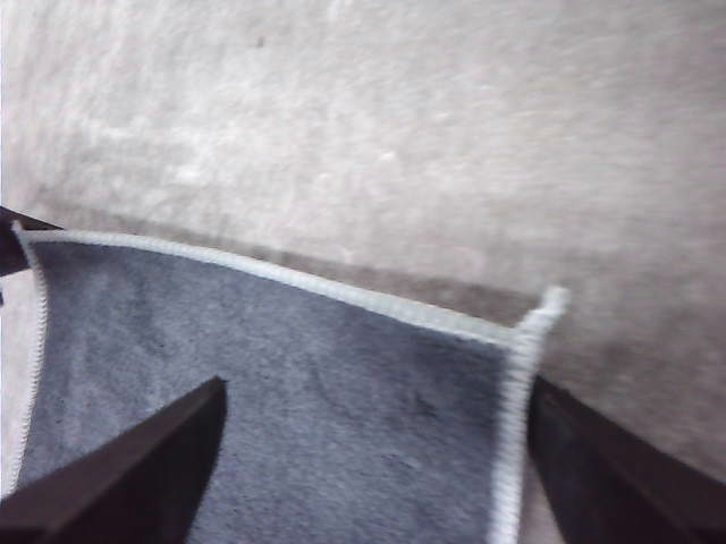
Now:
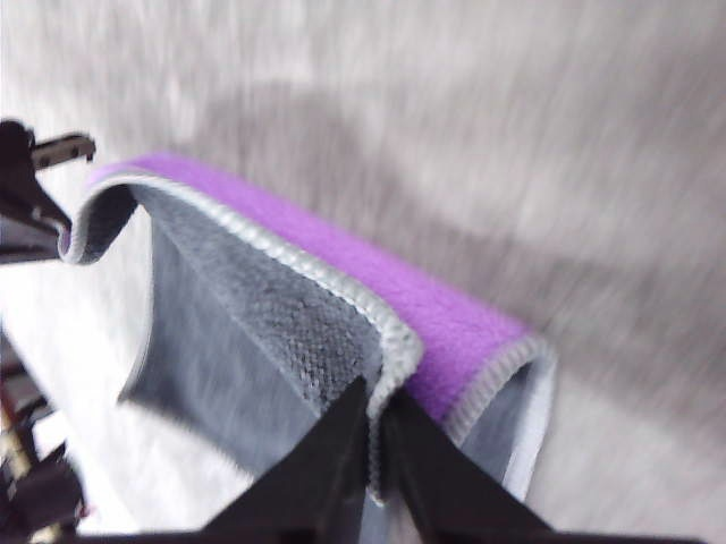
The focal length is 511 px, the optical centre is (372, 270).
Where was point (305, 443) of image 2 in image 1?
on the gripper
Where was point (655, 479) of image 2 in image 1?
out of view
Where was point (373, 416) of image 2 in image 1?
on the gripper
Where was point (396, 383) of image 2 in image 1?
moved
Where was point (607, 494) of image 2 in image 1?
out of view
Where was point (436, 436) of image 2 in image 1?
on the gripper
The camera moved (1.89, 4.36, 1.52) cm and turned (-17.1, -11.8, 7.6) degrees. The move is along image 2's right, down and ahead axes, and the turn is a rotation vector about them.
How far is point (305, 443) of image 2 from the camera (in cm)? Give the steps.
In image 1: it moves with the camera, so can't triangulate
Estimated depth ~ 8.9 cm
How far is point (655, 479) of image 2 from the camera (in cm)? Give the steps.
In image 1: out of view, so can't triangulate
Estimated depth ~ 11.7 cm
